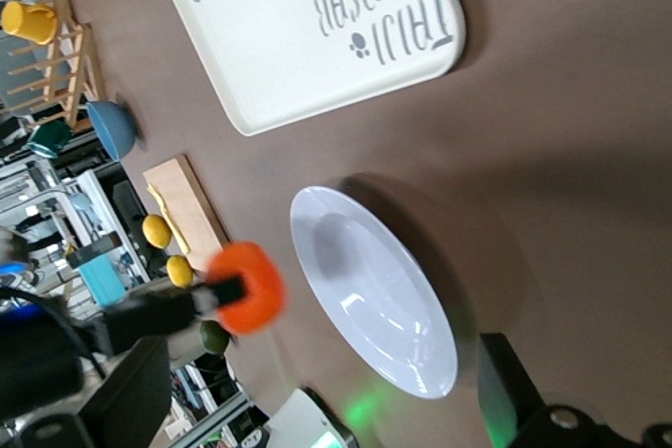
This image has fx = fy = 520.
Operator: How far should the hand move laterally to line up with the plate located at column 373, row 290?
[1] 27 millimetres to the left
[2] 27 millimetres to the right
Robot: [2] 27 millimetres to the right
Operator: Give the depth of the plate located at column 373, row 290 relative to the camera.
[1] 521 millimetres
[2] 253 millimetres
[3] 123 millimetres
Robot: [1] 521 millimetres
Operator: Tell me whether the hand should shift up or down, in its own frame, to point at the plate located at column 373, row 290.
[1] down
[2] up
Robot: [1] down
